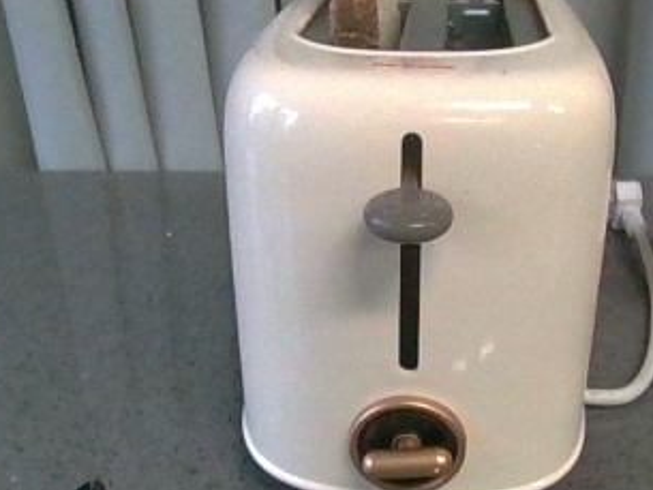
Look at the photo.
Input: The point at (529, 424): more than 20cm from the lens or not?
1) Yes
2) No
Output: 1
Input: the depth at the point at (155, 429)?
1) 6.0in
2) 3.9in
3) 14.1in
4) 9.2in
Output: 3
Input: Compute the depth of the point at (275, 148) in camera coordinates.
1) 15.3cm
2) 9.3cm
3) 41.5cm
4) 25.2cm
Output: 4
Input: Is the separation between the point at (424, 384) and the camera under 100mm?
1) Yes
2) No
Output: 2
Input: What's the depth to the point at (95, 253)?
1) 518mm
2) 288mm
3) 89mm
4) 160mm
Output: 1
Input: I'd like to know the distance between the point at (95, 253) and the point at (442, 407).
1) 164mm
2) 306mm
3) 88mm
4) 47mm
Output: 2
